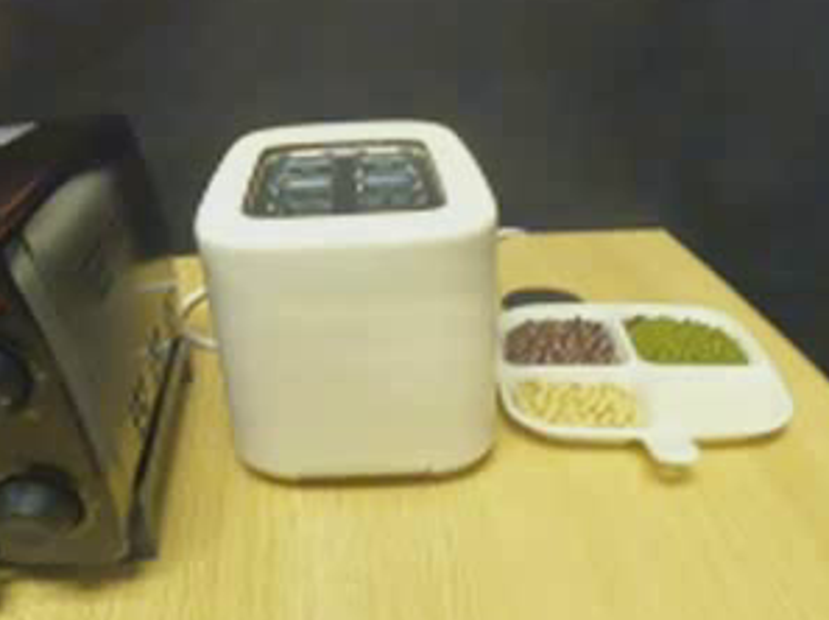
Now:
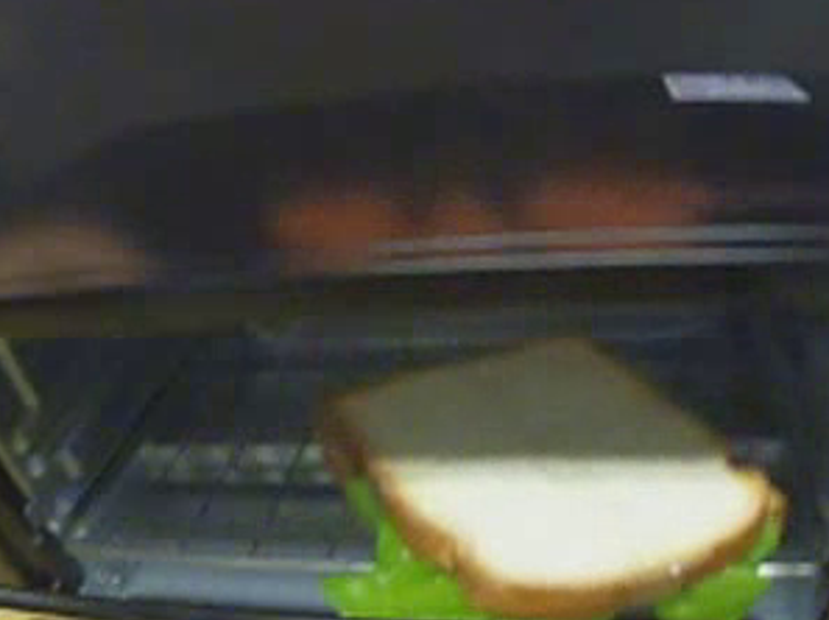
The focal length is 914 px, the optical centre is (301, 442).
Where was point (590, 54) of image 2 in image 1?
[65, 100]
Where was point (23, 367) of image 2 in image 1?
out of view
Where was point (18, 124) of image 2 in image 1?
out of view
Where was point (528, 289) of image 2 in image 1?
out of view
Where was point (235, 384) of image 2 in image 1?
out of view
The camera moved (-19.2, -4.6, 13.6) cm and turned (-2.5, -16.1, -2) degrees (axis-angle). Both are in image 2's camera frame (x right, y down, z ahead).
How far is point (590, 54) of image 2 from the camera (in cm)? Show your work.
In image 1: (65, 100)
Lens distortion: too large to triangulate
Depth by eye ≈ 57.6 cm
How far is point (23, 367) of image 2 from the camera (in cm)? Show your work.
In image 1: out of view, so can't triangulate
Depth by eye ≈ 31.1 cm
